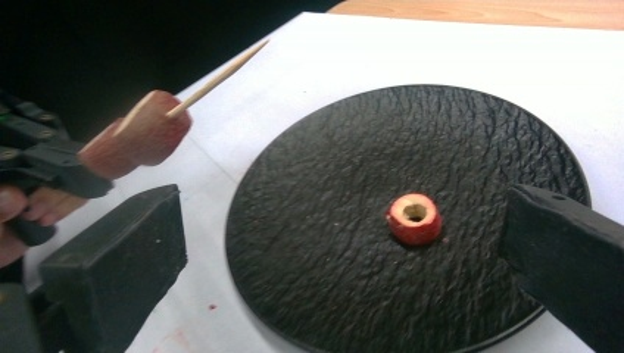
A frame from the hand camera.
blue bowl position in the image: No blue bowl visible.
